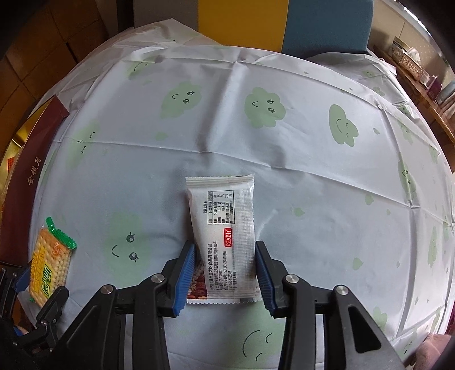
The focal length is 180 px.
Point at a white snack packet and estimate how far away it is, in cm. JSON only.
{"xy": [224, 236], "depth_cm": 11.4}
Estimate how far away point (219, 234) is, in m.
0.115
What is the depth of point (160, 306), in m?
0.062
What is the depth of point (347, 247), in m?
0.116
